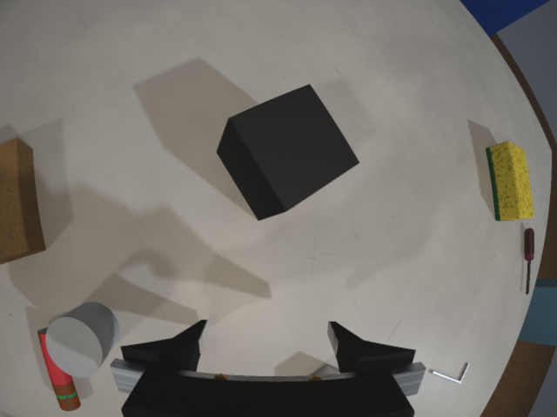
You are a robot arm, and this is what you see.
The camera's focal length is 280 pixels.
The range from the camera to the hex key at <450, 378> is 19.9 centimetres.
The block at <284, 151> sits 12.0 centimetres from the camera.
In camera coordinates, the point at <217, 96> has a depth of 16.3 centimetres.
